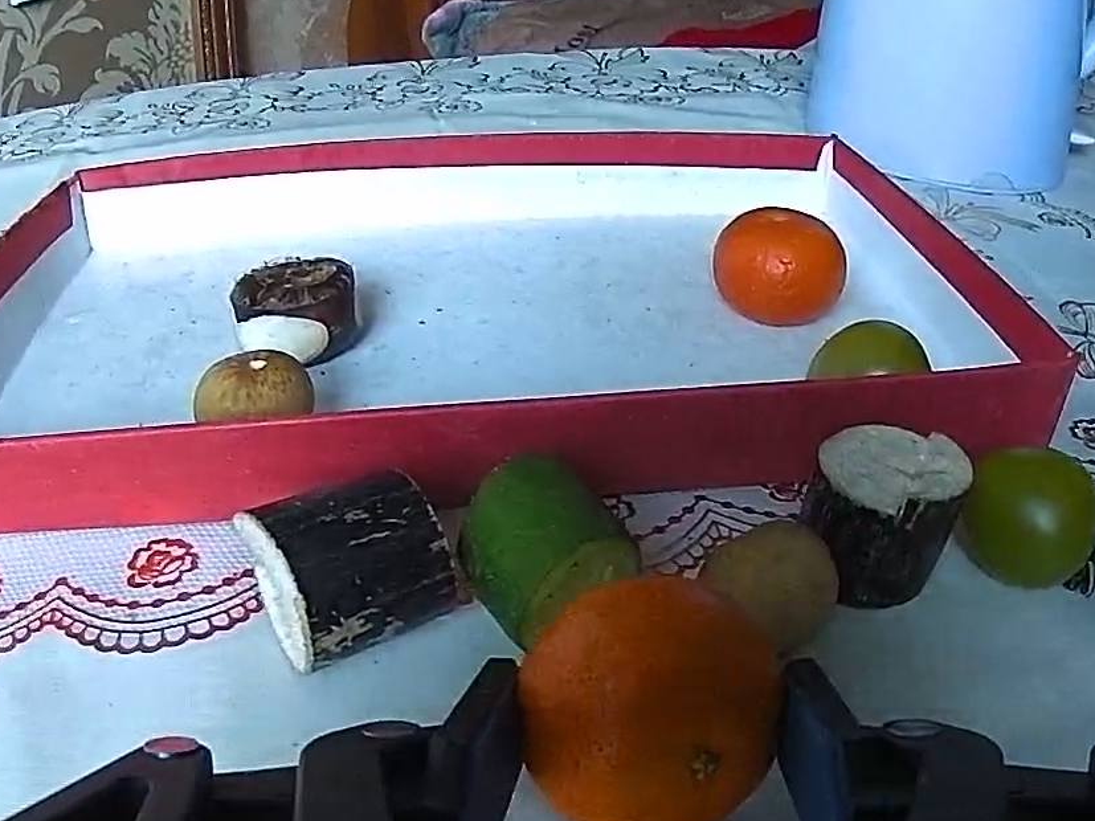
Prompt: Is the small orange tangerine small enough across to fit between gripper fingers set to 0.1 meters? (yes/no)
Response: Yes

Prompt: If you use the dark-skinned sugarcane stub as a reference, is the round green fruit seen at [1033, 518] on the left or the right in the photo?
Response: Right

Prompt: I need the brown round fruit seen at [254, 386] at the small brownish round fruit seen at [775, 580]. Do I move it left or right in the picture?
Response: Right

